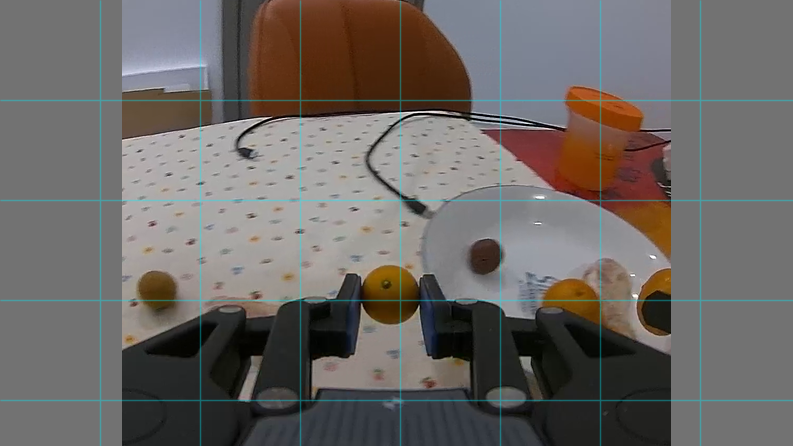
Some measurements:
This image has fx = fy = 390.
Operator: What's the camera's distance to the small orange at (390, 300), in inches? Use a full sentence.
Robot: The camera sees the small orange at (390, 300) at a depth of 5.3 in.
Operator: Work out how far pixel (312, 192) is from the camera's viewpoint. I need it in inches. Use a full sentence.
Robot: From the look of it, pixel (312, 192) is 13.9 in from the camera.
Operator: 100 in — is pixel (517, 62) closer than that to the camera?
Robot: Yes.
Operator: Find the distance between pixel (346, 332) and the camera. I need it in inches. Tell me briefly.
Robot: Along the camera's viewing axis, pixel (346, 332) is 3.9 in out.
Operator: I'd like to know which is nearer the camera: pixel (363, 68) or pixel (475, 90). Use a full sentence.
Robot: Weighing pixel (363, 68) against pixel (475, 90) for camera distance, the nearer is pixel (363, 68).
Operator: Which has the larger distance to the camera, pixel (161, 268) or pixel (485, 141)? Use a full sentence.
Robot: In terms of distance to the camera, between pixel (161, 268) and pixel (485, 141) the larger belongs to pixel (485, 141).
